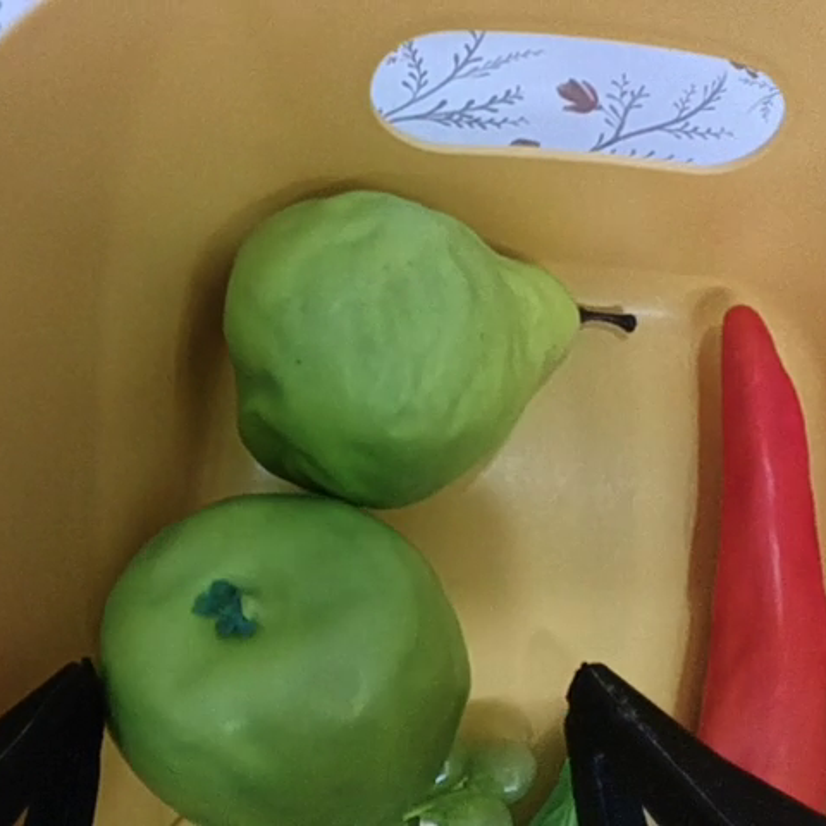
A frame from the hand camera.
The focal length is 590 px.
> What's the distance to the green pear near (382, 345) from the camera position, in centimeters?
10.0
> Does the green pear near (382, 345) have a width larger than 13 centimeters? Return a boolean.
False
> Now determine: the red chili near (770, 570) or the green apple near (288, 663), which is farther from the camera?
red chili
